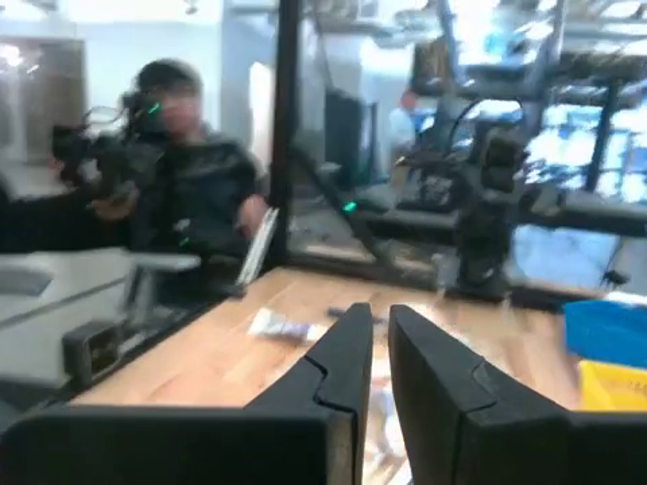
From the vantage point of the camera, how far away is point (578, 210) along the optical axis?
3.197 feet

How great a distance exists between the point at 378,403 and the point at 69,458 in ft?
1.331

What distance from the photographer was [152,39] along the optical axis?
233.5 cm

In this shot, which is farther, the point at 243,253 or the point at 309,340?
the point at 243,253

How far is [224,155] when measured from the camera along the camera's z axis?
0.888m

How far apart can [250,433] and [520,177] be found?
0.595 metres

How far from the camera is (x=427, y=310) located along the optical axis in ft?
2.193

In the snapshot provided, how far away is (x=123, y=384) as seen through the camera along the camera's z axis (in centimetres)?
42.7

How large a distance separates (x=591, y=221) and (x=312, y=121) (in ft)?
2.234

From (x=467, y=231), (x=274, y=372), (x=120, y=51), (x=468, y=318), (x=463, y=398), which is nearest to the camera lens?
(x=463, y=398)

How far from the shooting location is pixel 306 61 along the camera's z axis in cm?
75.9

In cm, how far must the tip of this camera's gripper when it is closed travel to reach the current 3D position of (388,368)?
40.3

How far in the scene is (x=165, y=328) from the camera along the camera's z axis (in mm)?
540

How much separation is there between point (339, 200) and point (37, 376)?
493 mm

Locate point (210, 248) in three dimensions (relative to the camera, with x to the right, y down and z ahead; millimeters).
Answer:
(-219, 12, 870)

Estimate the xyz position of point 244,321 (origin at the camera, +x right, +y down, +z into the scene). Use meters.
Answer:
(-0.103, 0.104, 0.586)

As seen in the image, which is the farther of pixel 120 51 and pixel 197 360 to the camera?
pixel 120 51

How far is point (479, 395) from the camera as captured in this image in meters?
0.061

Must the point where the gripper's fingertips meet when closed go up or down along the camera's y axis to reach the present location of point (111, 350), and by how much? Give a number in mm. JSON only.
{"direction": "down", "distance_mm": 88}

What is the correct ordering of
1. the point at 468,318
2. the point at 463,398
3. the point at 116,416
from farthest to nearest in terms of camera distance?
1. the point at 468,318
2. the point at 463,398
3. the point at 116,416

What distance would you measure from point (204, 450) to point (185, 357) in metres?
0.484

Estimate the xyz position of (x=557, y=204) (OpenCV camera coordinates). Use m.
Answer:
(0.305, -0.050, 0.553)

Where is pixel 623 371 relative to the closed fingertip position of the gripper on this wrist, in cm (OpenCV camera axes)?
(28.5, 11.0, 31.1)

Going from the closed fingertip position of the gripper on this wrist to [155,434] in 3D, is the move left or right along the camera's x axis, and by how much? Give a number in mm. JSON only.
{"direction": "left", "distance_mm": 29}

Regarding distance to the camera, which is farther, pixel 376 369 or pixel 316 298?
pixel 316 298

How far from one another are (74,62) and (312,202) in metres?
2.367

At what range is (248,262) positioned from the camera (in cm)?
74.9
